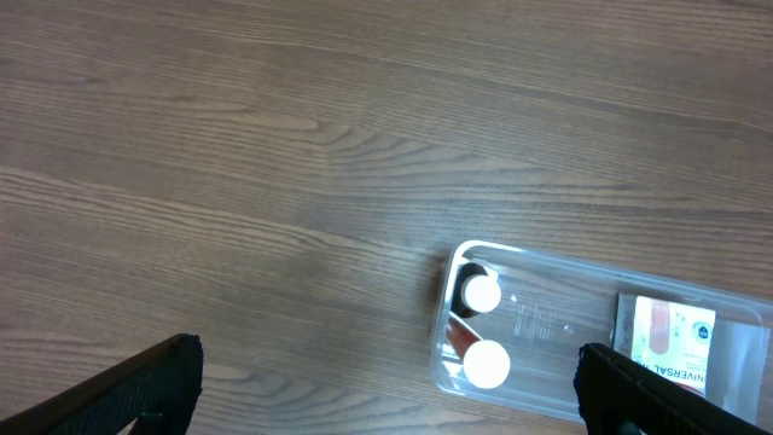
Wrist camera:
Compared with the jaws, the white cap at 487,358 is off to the right.
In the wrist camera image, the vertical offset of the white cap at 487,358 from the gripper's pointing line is 14.6 cm down.
